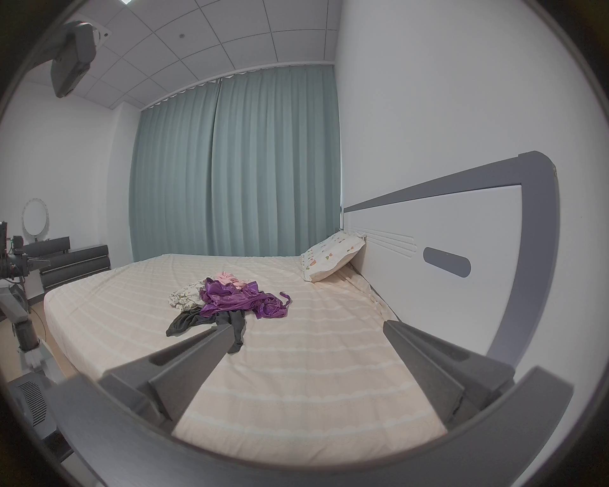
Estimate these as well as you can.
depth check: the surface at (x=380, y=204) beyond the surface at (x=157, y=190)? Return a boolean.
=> False
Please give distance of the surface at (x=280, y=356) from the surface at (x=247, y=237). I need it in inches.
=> About 66 inches.
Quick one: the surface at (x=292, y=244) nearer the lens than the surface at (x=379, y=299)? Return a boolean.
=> False
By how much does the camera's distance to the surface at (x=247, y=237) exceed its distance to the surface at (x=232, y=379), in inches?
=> About 63 inches.
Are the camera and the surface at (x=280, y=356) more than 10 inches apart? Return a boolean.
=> True
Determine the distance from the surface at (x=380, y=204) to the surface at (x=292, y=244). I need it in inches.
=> About 52 inches.
